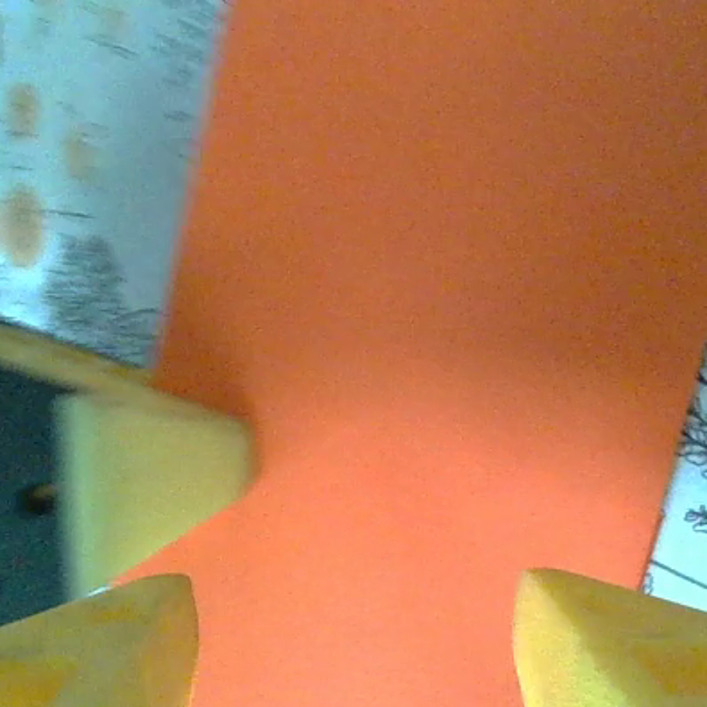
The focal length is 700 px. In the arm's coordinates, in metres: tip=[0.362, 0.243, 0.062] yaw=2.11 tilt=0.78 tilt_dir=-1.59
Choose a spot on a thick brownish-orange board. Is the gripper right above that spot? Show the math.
Thick brownish-orange board: pixel (478, 153)
Spot straight below the gripper: (514, 518)
Error right in the picture ≈ -0.007 m
Error up in the picture ≈ 0.068 m
Picture right, in the arm's axes = (cos(yaw), sin(yaw)) = (cos(2.11), sin(2.11)) = (-0.513, 0.858)
Picture up, in the arm's axes = (-sin(yaw), cos(yaw)) = (-0.858, -0.513)
Move = error right × picture right + error up × picture up = -0.007 × (-0.513, 0.858) + 0.068 × (-0.858, -0.513) = (-0.055, -0.041) m
New position = tip + move = (0.362, 0.243) + (-0.055, -0.041) = (0.307, 0.202) m
Distance to move = √((-0.055)² + (-0.041)²) = 0.069 m
Lined up (within 0.02 m)? 0.069 ≥ 0.02, so no
